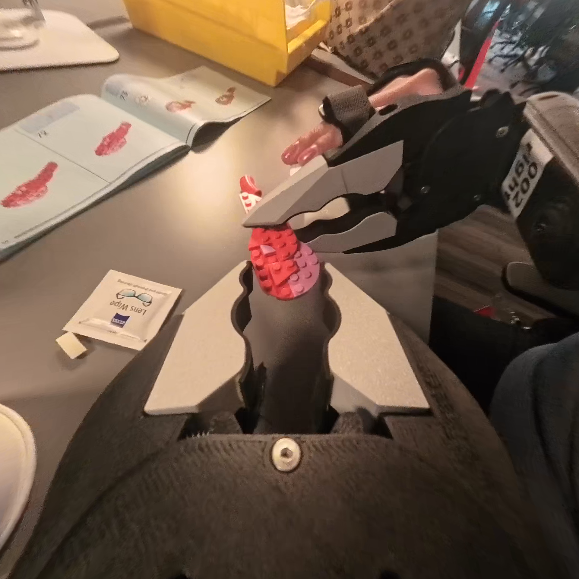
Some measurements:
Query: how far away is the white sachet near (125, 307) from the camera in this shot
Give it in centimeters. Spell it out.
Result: Seventeen centimetres
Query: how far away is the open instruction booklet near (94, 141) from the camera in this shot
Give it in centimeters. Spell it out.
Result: Twenty-four centimetres
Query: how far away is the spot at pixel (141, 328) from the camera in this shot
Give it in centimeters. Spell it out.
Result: Sixteen centimetres
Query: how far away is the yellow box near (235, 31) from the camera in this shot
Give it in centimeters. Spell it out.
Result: Thirty-six centimetres
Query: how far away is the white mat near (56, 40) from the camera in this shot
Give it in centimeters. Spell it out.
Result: Thirty-three centimetres
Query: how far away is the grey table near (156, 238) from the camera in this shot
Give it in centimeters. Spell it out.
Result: Twenty-one centimetres
